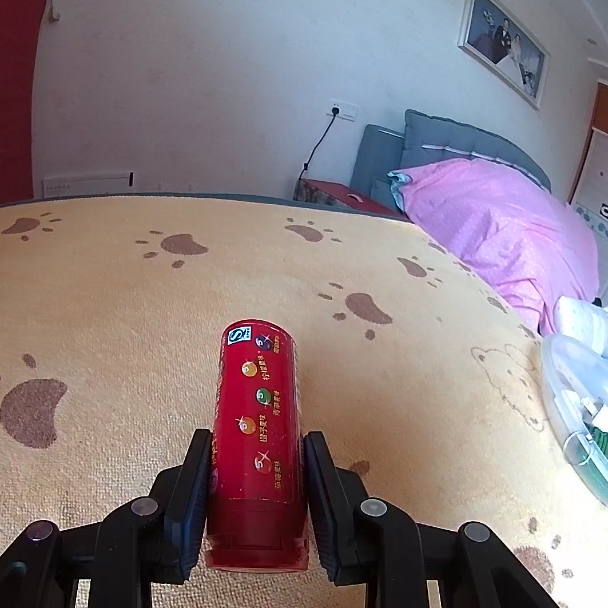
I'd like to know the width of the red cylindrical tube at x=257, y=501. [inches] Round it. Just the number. 1
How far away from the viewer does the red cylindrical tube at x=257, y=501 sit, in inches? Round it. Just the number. 4
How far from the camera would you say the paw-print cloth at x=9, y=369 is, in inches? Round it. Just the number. 6
